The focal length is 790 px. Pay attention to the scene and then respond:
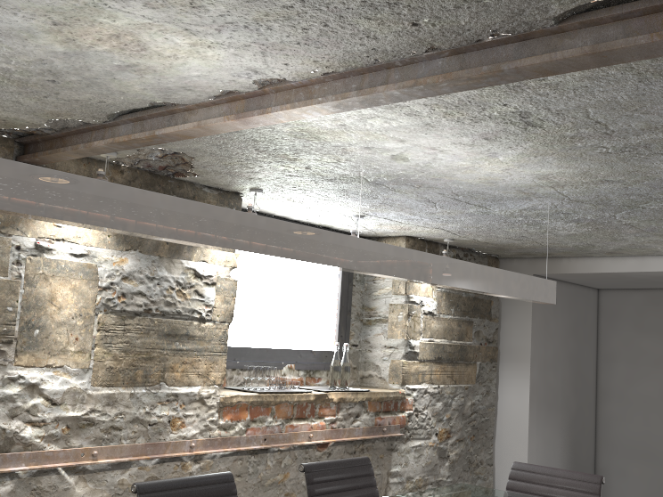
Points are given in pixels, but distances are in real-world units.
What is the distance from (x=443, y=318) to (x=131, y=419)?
2773mm

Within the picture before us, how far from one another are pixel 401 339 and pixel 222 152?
2591 mm

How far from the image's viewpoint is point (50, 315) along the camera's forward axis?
347cm

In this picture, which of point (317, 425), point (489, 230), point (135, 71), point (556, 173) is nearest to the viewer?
point (135, 71)

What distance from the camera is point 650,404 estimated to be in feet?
22.9

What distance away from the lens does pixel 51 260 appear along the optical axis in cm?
348

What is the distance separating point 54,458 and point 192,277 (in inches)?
43.0

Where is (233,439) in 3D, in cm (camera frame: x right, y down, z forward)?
(-52, 101, 422)

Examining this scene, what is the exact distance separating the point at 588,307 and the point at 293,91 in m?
5.54

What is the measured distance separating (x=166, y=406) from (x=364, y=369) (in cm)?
204

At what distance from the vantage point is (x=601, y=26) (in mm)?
1775

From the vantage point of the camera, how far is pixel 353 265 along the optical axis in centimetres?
264

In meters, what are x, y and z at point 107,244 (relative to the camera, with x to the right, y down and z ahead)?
(-1.04, -0.02, 3.70)

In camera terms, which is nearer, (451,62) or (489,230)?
(451,62)

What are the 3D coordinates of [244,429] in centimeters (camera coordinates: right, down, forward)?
(-47, 98, 431)

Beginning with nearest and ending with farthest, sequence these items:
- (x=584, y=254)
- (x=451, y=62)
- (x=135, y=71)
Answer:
(x=451, y=62) → (x=135, y=71) → (x=584, y=254)

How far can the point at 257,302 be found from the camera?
16.3 feet

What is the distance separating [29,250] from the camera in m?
3.40

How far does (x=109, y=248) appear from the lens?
3708 mm

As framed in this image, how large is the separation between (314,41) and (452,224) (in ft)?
10.0

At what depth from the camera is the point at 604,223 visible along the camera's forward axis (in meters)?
4.52

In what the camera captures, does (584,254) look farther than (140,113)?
Yes

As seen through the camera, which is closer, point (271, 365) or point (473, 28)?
point (473, 28)
